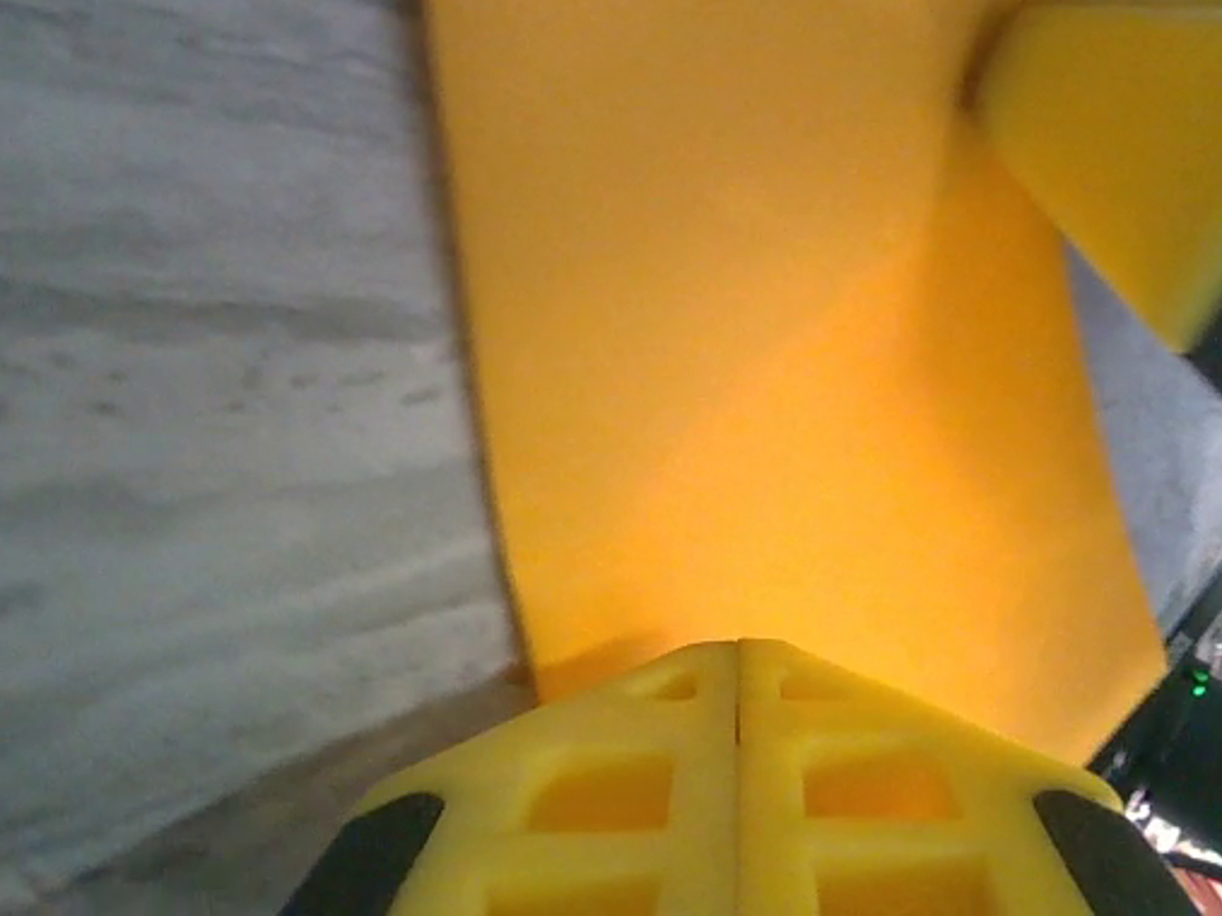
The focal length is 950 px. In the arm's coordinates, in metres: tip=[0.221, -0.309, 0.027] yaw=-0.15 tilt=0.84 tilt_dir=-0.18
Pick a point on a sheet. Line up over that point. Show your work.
Sheet: pixel (731, 242)
Spot straight below the gripper: (636, 628)
Gap right in the image ≈ 0.014 m
Gap up in the image ≈ 0.040 m
Image right, in the arm's axes = (cos(yaw), sin(yaw)) = (cos(-0.15), sin(-0.15)) = (0.989, -0.149)
Image up, in the arm's axes = (-sin(yaw), cos(yaw)) = (0.149, 0.989)
Move = gap right * image right + gap up * image up = 0.014 * (0.989, -0.149) + 0.040 * (0.149, 0.989) = (0.020, 0.037) m
Target = tip + move = (0.221, -0.309) + (0.020, 0.037) = (0.241, -0.272) m
Length of the move = sqrt(0.020^2 + 0.037^2) = 0.042 m
Lined up before moving (within 0.02 m)? 0.042 >= 0.02, so no
